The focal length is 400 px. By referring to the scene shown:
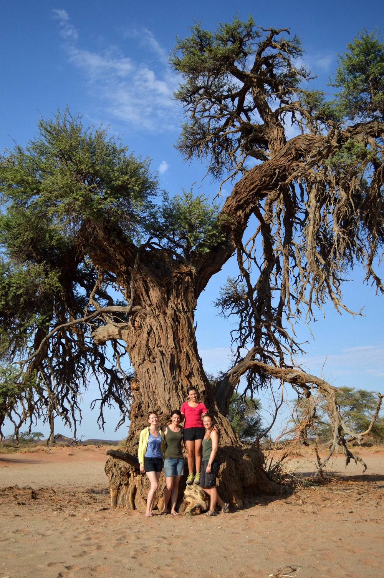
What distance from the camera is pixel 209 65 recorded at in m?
11.6

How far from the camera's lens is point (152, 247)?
9375mm

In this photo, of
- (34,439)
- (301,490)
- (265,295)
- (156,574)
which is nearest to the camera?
(156,574)

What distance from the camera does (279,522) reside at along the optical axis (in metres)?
5.78

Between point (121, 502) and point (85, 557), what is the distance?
2969 mm

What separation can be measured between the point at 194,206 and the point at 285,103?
510 cm

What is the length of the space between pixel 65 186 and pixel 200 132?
598 cm

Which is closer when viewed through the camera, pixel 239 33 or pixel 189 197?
pixel 189 197

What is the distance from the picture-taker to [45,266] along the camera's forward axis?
435 inches

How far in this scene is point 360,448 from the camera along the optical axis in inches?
876

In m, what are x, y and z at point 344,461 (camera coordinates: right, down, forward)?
(6.68, 7.57, 17.48)

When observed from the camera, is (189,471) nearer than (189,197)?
Yes

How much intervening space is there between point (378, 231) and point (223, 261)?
12.6 ft

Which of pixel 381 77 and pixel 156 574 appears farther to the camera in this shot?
pixel 381 77

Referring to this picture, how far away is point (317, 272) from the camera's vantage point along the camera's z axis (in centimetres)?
865

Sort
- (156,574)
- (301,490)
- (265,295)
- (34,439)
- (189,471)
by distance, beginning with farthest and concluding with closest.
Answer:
(34,439) > (265,295) > (301,490) > (189,471) > (156,574)

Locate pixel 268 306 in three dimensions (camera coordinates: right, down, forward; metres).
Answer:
(2.09, 0.49, 10.84)

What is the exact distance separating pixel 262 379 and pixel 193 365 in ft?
12.3

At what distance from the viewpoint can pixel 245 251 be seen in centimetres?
1166

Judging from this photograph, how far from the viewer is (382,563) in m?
4.01

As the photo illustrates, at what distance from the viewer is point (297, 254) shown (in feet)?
32.0

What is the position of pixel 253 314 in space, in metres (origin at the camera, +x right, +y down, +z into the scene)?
(1.76, 0.72, 11.43)

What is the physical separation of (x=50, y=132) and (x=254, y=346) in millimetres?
7016
